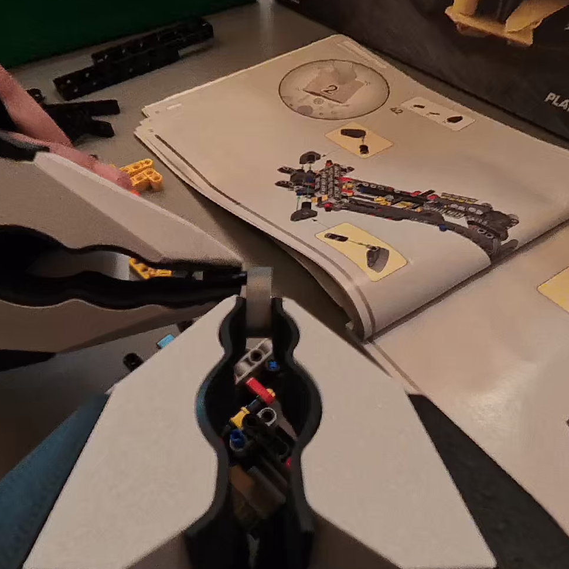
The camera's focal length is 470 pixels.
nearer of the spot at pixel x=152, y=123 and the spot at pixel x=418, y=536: The spot at pixel x=418, y=536
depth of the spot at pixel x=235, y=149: 34.6 cm
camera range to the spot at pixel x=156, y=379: 9.6 cm
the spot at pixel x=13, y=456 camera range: 20.2 cm
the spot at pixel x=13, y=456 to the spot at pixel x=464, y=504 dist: 20.7 cm
